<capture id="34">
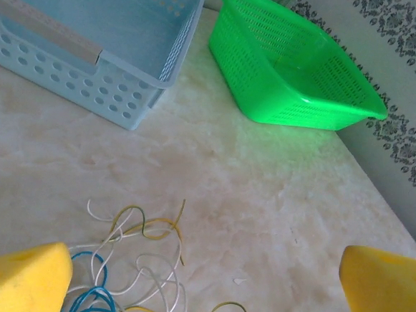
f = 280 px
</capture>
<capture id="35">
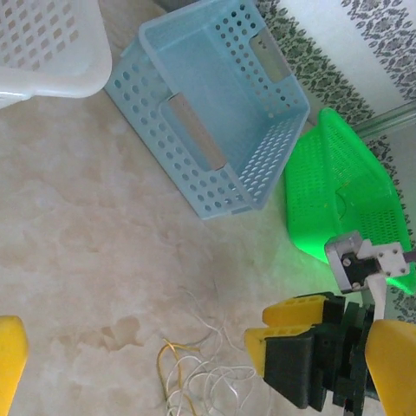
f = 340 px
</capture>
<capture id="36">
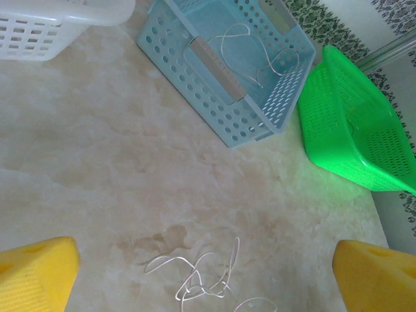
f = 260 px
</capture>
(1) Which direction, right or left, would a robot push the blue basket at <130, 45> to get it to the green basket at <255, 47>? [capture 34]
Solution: right
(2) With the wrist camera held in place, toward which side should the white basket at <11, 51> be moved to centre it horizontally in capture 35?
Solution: right
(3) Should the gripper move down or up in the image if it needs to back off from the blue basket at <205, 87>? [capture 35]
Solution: down
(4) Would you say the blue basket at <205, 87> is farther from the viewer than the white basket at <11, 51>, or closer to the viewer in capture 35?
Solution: farther
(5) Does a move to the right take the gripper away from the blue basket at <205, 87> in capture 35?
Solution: no
